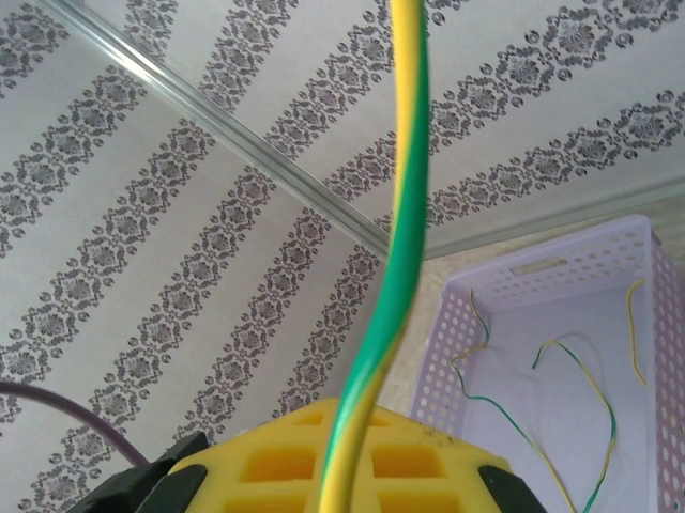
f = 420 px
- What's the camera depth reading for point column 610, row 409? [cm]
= 38.8
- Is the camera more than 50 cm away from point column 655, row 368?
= no
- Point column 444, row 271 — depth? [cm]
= 74.5
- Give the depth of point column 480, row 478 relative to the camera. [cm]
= 6.0
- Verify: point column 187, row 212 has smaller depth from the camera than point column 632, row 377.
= no
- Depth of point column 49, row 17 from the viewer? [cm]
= 65.7
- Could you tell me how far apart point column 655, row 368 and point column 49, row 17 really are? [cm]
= 90.3
